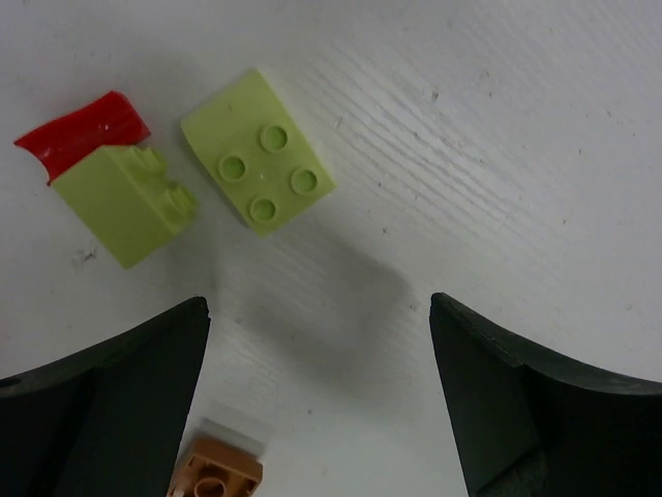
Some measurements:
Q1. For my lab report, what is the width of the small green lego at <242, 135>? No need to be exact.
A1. 31 millimetres

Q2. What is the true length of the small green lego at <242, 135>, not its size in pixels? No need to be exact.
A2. 46 millimetres

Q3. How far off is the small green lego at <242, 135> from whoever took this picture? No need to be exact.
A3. 127 millimetres

